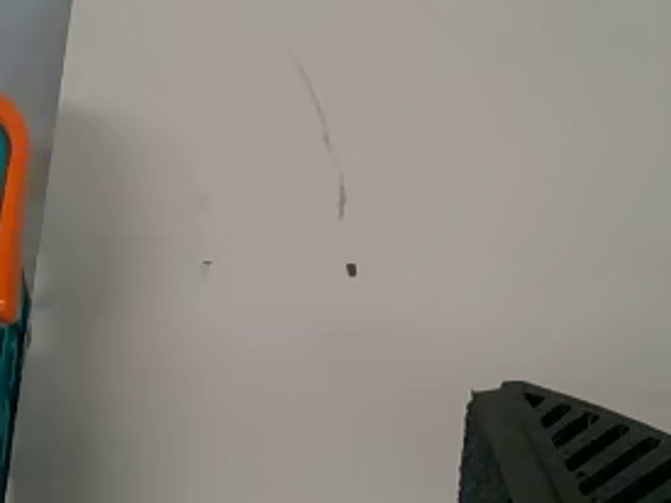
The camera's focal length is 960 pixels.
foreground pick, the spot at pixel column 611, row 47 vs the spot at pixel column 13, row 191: spot at pixel column 13, row 191
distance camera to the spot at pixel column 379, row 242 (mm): 395
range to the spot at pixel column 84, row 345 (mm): 364
